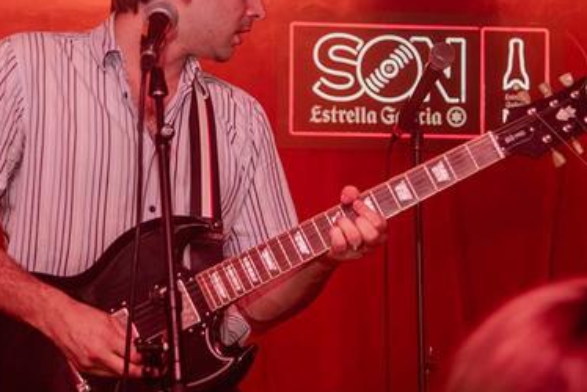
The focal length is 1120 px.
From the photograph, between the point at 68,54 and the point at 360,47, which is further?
the point at 360,47

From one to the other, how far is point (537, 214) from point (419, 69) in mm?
1098

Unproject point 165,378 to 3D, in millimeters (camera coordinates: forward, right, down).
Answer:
(2695, -306, 436)

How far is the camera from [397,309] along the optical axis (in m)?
6.52

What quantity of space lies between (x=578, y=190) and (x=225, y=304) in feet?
13.4

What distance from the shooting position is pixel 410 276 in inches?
256

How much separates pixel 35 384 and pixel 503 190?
4204 millimetres

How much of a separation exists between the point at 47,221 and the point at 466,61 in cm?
394

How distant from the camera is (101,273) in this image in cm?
301

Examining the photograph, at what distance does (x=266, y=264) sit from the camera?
3.22 m

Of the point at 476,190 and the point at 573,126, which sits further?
the point at 476,190

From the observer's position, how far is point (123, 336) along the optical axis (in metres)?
2.88

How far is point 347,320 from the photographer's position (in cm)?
646

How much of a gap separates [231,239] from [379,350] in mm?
3080

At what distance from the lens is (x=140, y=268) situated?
3.01 m

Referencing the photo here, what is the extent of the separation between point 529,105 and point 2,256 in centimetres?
167

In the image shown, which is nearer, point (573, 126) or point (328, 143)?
point (573, 126)

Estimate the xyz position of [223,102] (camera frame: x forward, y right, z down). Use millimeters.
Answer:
(3601, -225, -301)

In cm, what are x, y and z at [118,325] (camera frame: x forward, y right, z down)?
(292, -45, 34)

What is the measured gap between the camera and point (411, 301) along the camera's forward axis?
655cm

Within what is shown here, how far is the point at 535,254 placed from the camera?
6673mm
